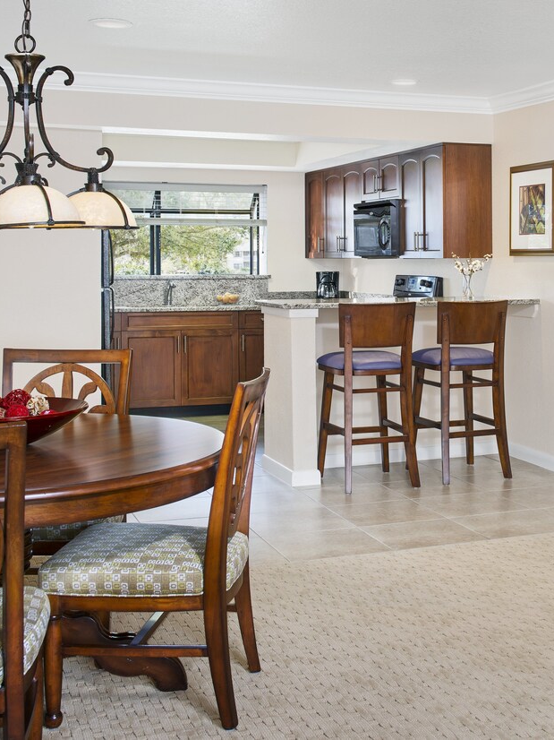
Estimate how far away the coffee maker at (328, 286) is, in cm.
828.1
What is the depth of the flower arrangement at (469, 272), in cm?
589.1
